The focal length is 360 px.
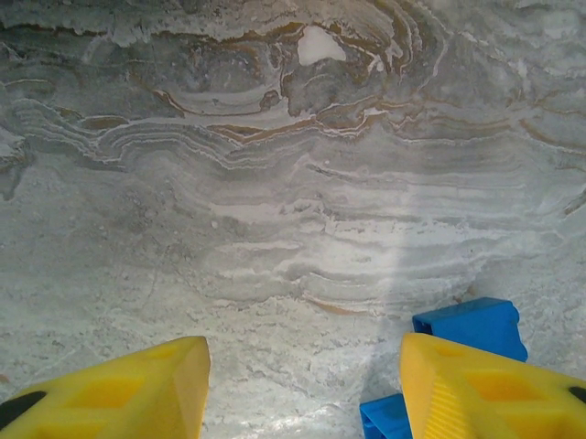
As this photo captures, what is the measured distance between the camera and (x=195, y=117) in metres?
0.144

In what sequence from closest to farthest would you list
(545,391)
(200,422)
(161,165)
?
(545,391)
(200,422)
(161,165)

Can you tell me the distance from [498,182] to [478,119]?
0.032 meters

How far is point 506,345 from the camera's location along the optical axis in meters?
0.145

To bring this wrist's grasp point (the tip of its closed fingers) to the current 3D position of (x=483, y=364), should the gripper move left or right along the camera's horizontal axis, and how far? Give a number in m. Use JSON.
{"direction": "right", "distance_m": 0.036}

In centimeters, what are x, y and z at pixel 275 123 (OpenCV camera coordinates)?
(-0.9, -4.0, 15.0)

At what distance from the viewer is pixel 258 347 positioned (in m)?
0.140

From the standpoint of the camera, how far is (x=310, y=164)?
151 mm

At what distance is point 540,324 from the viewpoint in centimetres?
16.6

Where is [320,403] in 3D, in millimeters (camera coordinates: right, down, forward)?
(9, 74, 143)

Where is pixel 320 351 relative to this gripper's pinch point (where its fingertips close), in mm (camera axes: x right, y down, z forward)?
(8, 18, 52)

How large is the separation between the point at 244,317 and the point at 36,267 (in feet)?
0.252

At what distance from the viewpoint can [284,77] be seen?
6.01 inches

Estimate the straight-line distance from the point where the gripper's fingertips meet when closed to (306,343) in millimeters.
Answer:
53

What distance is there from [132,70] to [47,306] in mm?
94

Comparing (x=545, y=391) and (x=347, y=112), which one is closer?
(x=545, y=391)

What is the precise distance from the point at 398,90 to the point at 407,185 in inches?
1.73

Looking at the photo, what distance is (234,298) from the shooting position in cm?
14.0

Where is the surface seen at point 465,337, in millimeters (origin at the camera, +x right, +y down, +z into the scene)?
(67, 46, 141)

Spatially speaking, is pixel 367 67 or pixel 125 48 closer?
pixel 125 48

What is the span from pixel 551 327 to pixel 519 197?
0.208ft

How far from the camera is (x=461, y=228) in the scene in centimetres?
16.3

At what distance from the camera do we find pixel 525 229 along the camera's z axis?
169mm

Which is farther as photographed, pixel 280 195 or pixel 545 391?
pixel 280 195

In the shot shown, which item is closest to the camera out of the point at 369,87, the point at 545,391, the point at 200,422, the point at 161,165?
the point at 545,391

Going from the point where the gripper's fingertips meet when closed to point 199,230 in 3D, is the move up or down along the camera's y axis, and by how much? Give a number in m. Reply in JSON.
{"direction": "up", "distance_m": 0.031}

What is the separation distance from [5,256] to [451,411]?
146 mm
